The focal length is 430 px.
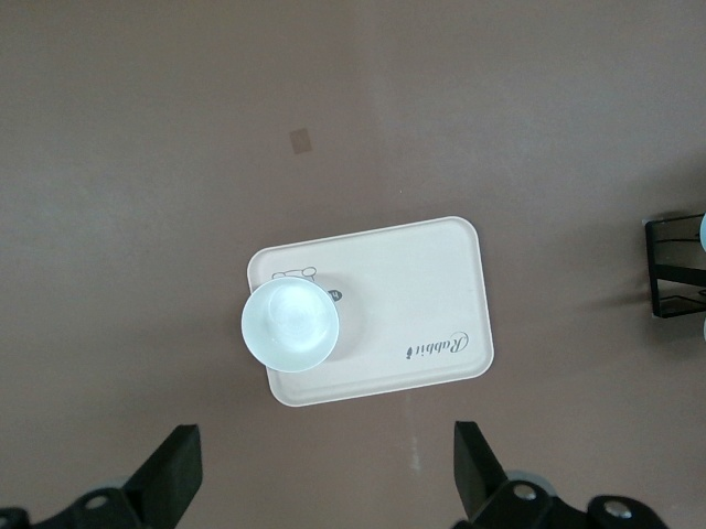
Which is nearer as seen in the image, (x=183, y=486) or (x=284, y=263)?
(x=183, y=486)

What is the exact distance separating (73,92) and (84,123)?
0.042 m

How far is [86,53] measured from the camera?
1.776 feet

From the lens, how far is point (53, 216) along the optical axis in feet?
1.853

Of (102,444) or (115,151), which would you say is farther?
(102,444)

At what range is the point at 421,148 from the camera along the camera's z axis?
55.2 centimetres

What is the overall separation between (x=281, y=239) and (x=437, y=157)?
23.0 cm

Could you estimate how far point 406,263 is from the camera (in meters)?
0.568

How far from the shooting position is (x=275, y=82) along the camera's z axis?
1.784ft

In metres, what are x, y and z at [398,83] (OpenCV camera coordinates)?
(0.054, -0.237, 0.543)

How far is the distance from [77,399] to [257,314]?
29.8 cm

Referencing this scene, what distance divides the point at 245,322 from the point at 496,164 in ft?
1.242

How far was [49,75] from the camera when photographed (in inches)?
21.44

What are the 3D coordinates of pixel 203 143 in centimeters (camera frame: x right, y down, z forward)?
(-19.9, -16.3, 55.3)

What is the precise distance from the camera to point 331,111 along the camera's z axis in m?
0.547

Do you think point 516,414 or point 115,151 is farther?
point 516,414

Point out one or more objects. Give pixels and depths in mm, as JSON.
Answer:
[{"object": "tray", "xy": [430, 277], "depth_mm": 569}]

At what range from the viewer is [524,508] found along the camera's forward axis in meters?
0.098
